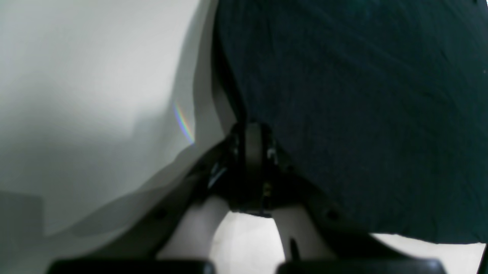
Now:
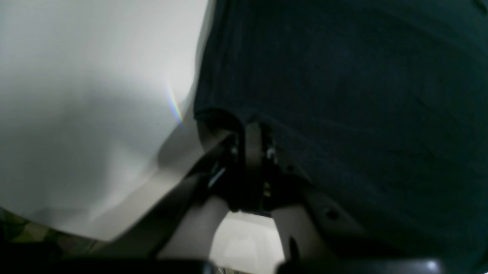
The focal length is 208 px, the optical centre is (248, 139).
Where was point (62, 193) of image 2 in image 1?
out of view
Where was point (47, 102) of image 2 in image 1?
out of view
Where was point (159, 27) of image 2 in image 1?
out of view
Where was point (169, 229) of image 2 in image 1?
on the gripper
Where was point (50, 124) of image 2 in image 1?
out of view
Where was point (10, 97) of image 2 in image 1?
out of view
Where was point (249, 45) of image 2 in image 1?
out of view
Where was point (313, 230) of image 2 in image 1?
on the gripper
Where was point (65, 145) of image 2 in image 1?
out of view
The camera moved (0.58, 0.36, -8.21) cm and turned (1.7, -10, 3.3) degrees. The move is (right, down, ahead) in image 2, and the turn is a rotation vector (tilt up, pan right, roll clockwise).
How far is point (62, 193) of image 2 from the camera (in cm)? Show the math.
In image 1: out of view, so can't triangulate
Estimated depth ≈ 15.6 cm
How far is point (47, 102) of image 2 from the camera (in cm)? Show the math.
In image 1: out of view, so can't triangulate
Estimated depth ≈ 16.5 cm
